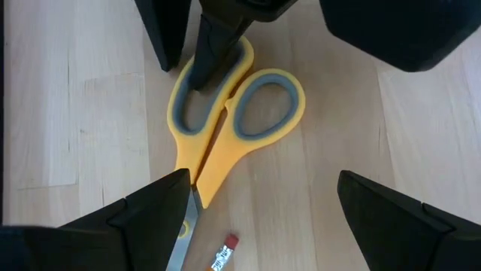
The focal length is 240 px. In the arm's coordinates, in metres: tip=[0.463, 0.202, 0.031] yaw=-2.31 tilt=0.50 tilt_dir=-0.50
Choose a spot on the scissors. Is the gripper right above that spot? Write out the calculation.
Scissors: at (234, 143)
Where the gripper would land: (267, 178)
Error right in the image ≈ -0.018 m
Error up in the image ≈ 0.019 m
Image right, in the arm's axes = (cos(yaw), sin(yaw)) = (cos(-2.31), sin(-2.31)) = (-0.674, -0.739)
Image up, in the arm's axes = (-sin(yaw), cos(yaw)) = (0.739, -0.674)
Move = error right × image right + error up × image up = -0.018 × (-0.674, -0.739) + 0.019 × (0.739, -0.674) = (0.026, 0.000) m
Goal = tip + move = (0.463, 0.202) + (0.026, 0.000) = (0.489, 0.202) m
Distance to move = √(0.026² + 0.000²) = 0.026 m
Lined up (within 0.02 m)? 0.026 ≥ 0.02, so no
